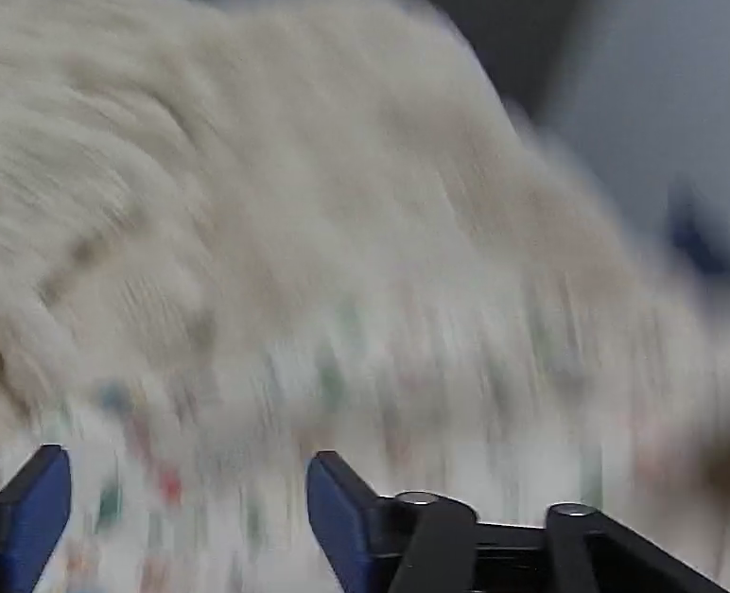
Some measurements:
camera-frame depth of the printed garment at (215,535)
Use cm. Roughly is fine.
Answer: Roughly 28 cm.
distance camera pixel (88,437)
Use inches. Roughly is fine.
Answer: Roughly 12 in.
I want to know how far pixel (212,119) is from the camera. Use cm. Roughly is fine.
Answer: About 64 cm from the camera.
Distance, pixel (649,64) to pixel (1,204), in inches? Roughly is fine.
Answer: It comes to 90 in.
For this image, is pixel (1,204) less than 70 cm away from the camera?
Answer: yep
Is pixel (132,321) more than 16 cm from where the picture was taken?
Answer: yep
